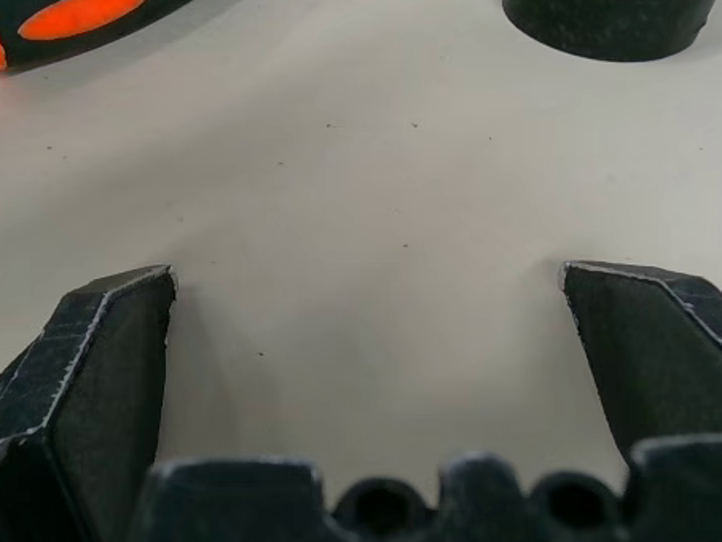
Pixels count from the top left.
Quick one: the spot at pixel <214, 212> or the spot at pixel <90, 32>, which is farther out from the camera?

the spot at pixel <90, 32>

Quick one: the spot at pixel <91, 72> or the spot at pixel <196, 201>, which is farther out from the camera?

the spot at pixel <91, 72>

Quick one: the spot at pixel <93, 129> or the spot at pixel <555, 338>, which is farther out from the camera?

the spot at pixel <93, 129>

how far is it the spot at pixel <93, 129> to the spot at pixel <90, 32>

2.8cm

